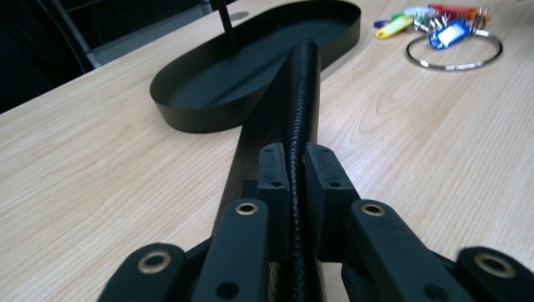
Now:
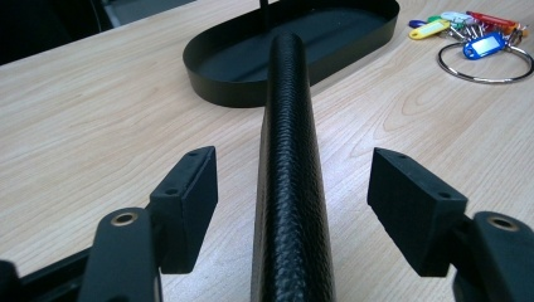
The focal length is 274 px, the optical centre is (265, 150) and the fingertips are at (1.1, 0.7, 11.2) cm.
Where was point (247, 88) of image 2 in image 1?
[219, 111]
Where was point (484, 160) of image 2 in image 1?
[467, 149]
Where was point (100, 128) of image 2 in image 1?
[71, 175]
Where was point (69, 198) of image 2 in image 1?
[38, 254]
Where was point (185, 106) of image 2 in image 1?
[158, 139]
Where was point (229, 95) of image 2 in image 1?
[202, 121]
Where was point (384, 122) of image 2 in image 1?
[360, 125]
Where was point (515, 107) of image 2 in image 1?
[490, 90]
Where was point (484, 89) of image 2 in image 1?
[456, 77]
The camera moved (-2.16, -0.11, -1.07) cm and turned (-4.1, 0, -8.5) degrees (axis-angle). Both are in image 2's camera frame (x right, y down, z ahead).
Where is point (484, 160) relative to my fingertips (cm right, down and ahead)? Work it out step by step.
Same point in image 1: (467, 149)
Lens distortion: small
With the camera's turn undone = (467, 149) rotated by (4.1, 0, 8.5) degrees = (466, 159)
Parallax in x = 466 - 484 = -18 px
Pixels from centre = 466 - 265 = 201 px
Depth = (focal length · move right - pixels from centre · move ahead) / parallax = (274 · (-2.16) - 201 · (-1.07)) / (-18) = (-591.84 - (-215.07)) / (-18) = -376.77 / (-18) = 20.9 cm
Right of the camera ≈ 16.9 cm
Down from the camera ≈ 0.8 cm
From the fingertips = (right, down, depth) - fingertips = (16.9, 0.8, 20.9) - (1.1, 0.7, 11.2) = (15.8, 0.1, 9.7) cm
Is that point where the fingertips would close? no
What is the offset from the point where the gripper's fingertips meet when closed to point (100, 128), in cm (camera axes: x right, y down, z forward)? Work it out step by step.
Same point in image 1: (71, 175)
Lens distortion: small
With the camera's turn undone = (71, 175) rotated by (4.1, 0, 8.5) degrees = (71, 126)
Parallax in x = 71 - 100 = -29 px
Pixels from centre = 71 - 265 = -194 px
Depth = (focal length · move right - pixels from centre · move ahead) / parallax = (274 · (-2.16) - (-194) · (-1.07)) / (-29) = (-591.84 - 207.58) / (-29) = -799.42 / (-29) = 27.6 cm
Right of the camera ≈ -16.9 cm
Down from the camera ≈ -2.2 cm
From the fingertips = (right, down, depth) - fingertips = (-16.9, -2.2, 27.6) - (1.1, 0.7, 11.2) = (-18.0, -2.9, 16.4) cm
Is that point where the fingertips would close? no
